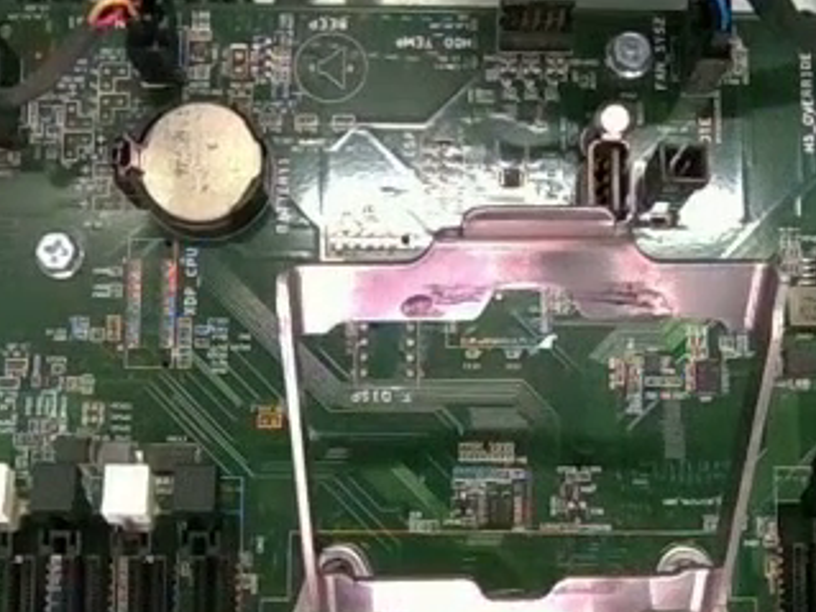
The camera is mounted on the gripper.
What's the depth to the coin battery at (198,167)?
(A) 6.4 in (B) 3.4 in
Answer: (A)
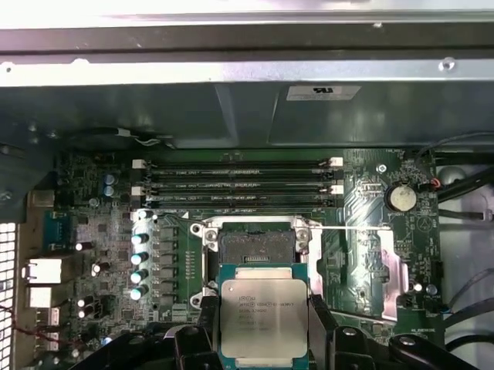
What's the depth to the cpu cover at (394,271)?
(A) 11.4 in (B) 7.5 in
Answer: (B)
